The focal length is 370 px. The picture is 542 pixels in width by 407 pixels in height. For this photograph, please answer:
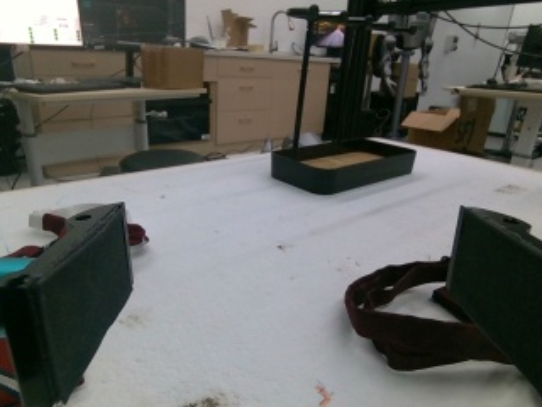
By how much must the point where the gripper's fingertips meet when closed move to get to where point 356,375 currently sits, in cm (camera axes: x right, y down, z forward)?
(3.6, 7.3, 5.9)

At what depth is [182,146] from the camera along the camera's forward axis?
9.256 feet

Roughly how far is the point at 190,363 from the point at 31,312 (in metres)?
0.130

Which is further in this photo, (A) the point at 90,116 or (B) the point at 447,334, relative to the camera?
(A) the point at 90,116

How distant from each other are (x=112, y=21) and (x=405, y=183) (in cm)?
220.2

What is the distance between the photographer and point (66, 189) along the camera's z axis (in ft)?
1.241

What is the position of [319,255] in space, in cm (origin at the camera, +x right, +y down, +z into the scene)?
(3.6, 3.9, 27.9)

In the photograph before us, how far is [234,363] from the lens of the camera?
0.174 meters

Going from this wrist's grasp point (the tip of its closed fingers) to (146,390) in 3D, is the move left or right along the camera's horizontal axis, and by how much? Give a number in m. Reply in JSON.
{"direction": "left", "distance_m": 0.057}

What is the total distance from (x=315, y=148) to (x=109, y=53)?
7.206 ft

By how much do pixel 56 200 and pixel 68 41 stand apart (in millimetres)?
1506

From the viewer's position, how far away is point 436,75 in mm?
3848

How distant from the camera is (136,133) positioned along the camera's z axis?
76.91 inches

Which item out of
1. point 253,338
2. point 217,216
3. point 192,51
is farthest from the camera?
point 192,51

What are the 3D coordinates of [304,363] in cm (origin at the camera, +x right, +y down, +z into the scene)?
(1.6, 7.7, 17.7)

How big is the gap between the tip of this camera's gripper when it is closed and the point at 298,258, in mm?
164

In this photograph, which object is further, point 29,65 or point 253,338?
point 29,65

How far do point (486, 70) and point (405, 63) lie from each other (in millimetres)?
1108

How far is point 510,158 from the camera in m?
1.978

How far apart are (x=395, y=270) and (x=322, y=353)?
0.258 feet

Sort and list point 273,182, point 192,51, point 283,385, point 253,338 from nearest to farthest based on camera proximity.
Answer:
point 283,385 → point 253,338 → point 273,182 → point 192,51

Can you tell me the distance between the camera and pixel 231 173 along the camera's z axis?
0.463m

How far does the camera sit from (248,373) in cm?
16.9

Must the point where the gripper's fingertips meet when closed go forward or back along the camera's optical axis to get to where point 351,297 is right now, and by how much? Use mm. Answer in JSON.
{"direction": "forward", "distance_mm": 88}

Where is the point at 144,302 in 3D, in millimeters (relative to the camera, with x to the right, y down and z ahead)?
(-74, 58, 211)

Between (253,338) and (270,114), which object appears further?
(270,114)

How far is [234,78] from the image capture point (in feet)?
9.251
